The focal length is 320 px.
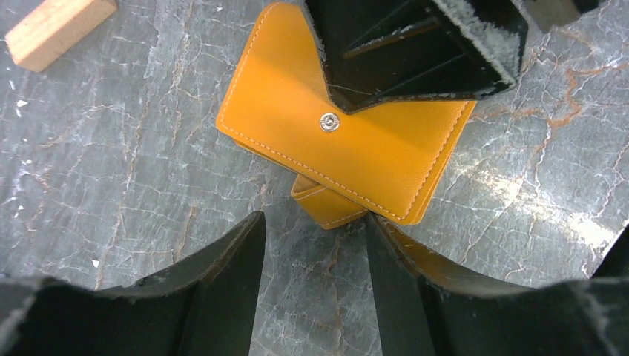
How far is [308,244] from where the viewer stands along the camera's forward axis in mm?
160

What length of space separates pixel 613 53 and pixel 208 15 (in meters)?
0.199

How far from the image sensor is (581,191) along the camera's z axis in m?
0.132

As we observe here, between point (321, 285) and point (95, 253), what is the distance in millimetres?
143

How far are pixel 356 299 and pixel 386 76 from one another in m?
0.102

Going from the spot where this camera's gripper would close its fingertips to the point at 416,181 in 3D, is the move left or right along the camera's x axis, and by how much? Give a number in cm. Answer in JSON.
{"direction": "right", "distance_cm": 4.2}

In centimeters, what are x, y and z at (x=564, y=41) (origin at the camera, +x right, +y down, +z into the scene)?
(10.6, -5.9, 13.7)

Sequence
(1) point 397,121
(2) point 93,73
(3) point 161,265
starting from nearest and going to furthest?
(1) point 397,121 < (3) point 161,265 < (2) point 93,73

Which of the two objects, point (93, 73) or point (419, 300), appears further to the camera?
point (93, 73)

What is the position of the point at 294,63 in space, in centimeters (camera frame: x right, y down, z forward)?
(-1.2, -5.3, 14.7)

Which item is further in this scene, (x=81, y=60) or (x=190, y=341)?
(x=81, y=60)

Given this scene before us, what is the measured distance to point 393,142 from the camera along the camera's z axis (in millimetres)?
136

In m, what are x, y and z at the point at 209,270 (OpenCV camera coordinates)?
(-0.028, 0.023, 0.082)

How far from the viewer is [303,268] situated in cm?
16.0

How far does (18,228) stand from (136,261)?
0.098m

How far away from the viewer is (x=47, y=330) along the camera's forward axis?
0.035 metres

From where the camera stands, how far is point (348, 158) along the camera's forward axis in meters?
0.141

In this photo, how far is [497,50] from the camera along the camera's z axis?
2.72 inches

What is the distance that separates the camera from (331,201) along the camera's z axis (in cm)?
14.4

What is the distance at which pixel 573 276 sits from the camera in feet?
0.428

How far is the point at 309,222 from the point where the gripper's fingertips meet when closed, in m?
0.012

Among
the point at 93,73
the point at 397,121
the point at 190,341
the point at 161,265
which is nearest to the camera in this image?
the point at 190,341

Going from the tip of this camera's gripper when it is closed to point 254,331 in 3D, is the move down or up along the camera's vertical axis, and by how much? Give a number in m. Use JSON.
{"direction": "down", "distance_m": 0.060}

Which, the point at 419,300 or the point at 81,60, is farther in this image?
the point at 81,60

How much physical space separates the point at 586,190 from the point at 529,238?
30 mm

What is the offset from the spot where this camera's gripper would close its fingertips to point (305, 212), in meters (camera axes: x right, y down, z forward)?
(-0.005, -0.002, 0.012)

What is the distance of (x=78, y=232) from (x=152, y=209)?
0.188ft
